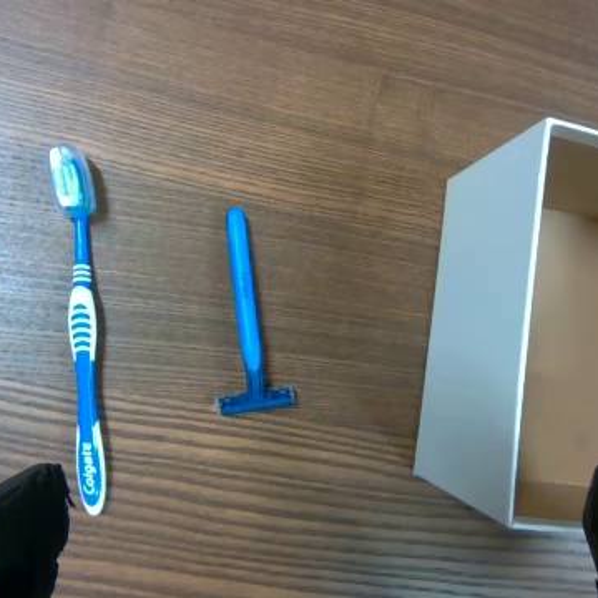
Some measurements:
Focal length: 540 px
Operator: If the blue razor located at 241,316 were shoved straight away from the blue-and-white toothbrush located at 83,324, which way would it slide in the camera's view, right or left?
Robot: right
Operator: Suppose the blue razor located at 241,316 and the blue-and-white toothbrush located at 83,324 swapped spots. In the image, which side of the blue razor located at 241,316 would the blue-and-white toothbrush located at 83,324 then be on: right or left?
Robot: right
